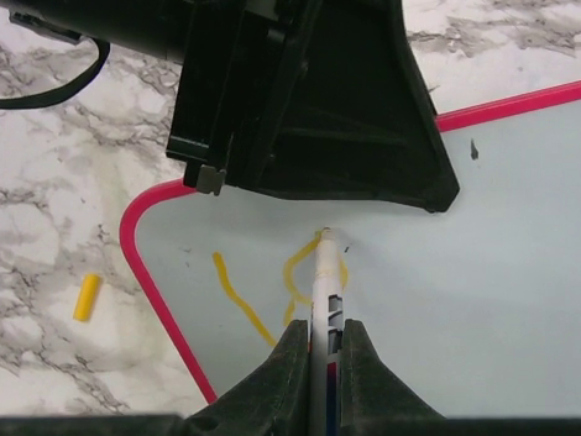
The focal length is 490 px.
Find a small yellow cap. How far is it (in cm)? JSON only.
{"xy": [90, 285], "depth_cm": 43.1}
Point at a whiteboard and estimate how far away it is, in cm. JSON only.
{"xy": [574, 288], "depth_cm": 21.5}
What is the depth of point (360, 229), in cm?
19.6
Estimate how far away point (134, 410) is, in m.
0.41
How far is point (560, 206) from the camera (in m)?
0.19
